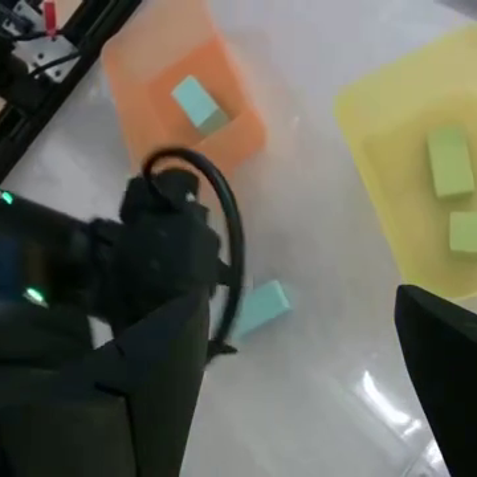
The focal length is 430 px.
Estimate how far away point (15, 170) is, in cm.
59.6
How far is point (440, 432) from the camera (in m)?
0.087
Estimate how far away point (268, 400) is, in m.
0.381
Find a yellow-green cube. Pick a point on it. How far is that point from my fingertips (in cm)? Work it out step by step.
Where the fingertips would meet: pixel (314, 312), depth ~ 10.9 cm
Yellow-green cube: pixel (447, 138), depth ~ 35.5 cm
Forward = object depth - fingertip depth = 35.5 - 10.9 = 24.6 cm
Right of the fingertips ~ 13.3 cm
Down from the fingertips ~ -10.1 cm
Total distance = sqrt(forward**2 + right**2 + down**2) = sqrt(24.6**2 + 13.3**2 + (-10.1)**2) = 29.7 cm
